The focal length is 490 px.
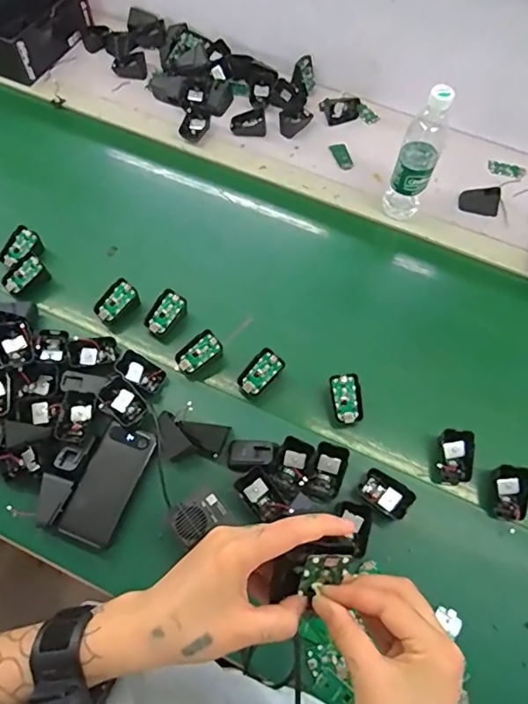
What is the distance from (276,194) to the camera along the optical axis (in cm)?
91.4

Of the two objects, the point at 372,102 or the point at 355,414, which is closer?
the point at 355,414

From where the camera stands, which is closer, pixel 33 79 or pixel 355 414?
pixel 355 414

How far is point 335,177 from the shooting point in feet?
3.044

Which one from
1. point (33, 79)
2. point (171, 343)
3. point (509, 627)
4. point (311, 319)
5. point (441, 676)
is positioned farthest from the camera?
point (33, 79)

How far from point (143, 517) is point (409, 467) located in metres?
0.375

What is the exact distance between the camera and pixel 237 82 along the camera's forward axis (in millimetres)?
998

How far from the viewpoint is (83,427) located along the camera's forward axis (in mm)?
667

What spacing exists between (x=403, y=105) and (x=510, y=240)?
1.245 ft

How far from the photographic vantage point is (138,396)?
2.256ft

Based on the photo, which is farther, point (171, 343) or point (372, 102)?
point (372, 102)

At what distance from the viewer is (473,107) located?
3.264 feet

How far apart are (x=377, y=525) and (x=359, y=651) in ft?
1.208

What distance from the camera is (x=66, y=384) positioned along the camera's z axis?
27.02 inches

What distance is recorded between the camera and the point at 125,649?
0.316 metres

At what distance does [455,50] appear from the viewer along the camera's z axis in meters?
0.949

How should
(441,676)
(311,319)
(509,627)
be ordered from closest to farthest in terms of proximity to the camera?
(441,676) < (509,627) < (311,319)

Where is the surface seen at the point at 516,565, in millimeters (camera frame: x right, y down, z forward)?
(318, 269, 621)

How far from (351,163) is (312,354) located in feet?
1.229

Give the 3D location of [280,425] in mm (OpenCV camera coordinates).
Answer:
(24, 109, 730)

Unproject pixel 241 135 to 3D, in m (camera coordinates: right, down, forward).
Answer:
(-0.043, -0.420, 0.955)

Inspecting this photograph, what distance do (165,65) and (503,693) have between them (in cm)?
119.0

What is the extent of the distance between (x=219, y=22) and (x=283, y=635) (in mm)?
1128
